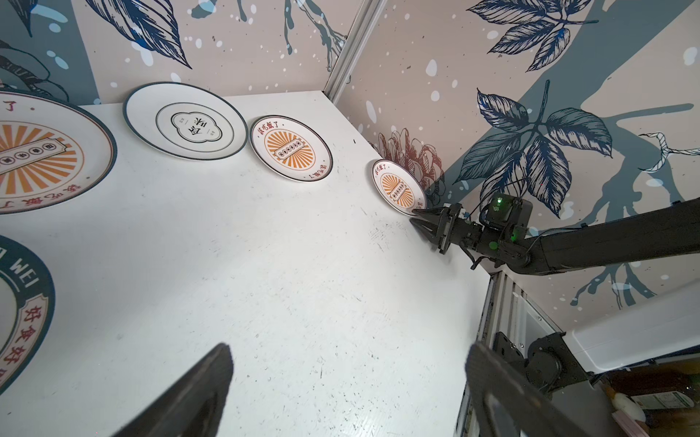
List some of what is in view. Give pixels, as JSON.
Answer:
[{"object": "green-rimmed plate", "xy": [26, 302]}]

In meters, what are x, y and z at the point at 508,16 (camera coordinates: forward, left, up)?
(0.497, -0.324, 0.373)

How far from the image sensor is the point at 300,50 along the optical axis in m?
0.614

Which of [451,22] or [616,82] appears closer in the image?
[616,82]

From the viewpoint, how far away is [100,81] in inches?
14.61

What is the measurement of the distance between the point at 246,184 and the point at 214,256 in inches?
5.39

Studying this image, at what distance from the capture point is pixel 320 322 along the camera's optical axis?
1.178 ft

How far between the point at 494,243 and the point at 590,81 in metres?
0.334

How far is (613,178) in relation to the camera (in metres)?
0.495

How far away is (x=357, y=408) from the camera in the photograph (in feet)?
1.055

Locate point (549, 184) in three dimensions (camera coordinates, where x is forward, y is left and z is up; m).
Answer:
(0.562, -0.459, 0.062)

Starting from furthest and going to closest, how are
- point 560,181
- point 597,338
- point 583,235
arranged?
1. point 560,181
2. point 583,235
3. point 597,338

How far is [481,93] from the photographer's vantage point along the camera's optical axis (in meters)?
0.572

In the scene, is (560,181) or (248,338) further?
(560,181)

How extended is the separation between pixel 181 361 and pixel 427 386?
34.6cm

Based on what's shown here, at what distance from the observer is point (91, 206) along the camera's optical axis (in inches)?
11.63

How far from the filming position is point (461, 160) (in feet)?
2.146

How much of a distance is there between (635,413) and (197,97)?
1.152 meters
